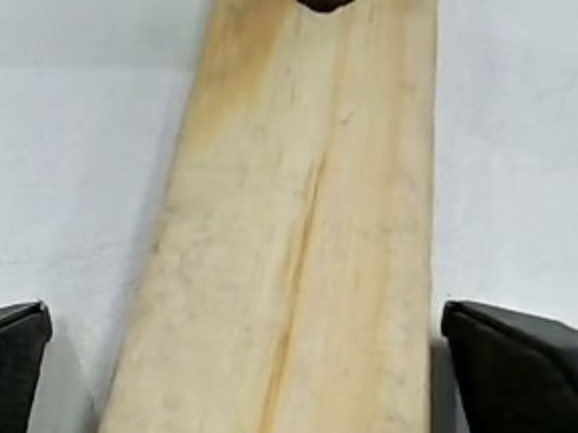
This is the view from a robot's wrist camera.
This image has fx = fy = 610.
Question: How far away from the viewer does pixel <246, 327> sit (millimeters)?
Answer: Close to 80mm.

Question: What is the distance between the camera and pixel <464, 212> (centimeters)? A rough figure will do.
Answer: It's 12cm away.

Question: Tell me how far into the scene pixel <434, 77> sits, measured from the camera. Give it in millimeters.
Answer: Roughly 105mm from the viewpoint.

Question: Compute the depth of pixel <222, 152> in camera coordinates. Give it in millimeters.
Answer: I'd estimate 95mm.

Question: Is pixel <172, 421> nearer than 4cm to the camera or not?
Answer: No.

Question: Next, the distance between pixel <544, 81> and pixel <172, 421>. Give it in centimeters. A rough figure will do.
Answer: Close to 10cm.

